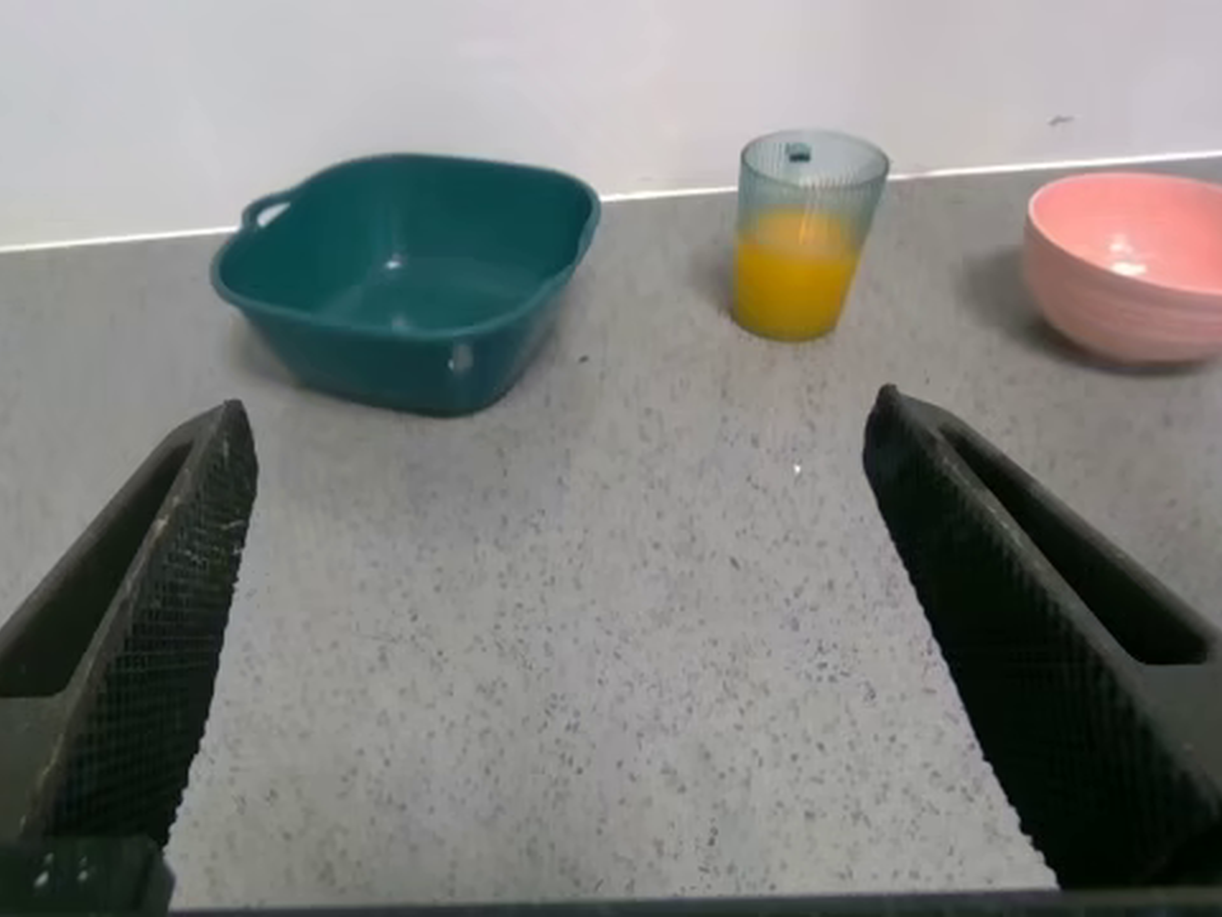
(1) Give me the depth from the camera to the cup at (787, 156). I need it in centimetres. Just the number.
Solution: 51.2
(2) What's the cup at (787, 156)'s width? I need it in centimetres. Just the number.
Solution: 7.1
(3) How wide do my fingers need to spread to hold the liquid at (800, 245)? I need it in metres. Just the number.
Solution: 0.068
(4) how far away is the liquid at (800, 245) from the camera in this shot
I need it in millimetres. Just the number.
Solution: 480
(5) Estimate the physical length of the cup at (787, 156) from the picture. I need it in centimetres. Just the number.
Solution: 12.9
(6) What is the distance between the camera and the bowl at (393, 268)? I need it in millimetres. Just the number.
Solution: 601
